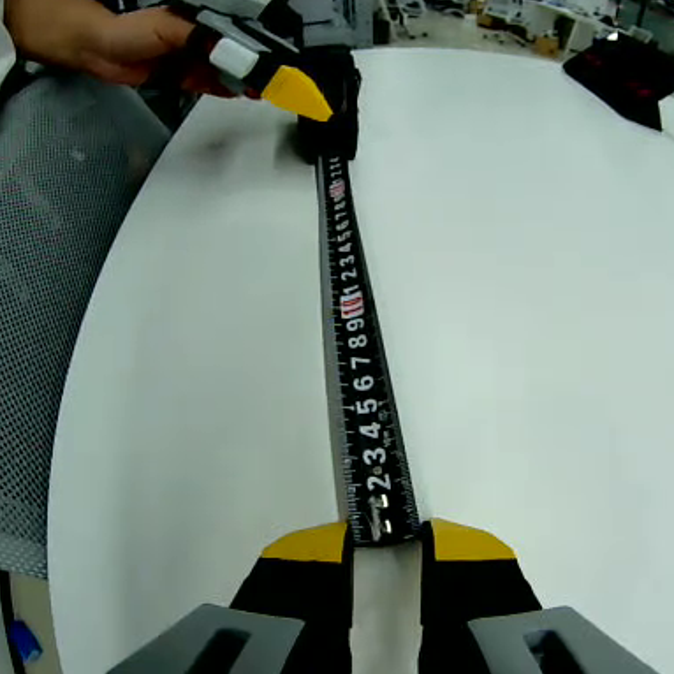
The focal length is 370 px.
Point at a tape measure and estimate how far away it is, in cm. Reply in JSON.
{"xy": [380, 509], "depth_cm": 11.3}
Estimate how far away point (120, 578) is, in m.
0.105
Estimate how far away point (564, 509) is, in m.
0.131
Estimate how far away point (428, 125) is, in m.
0.291
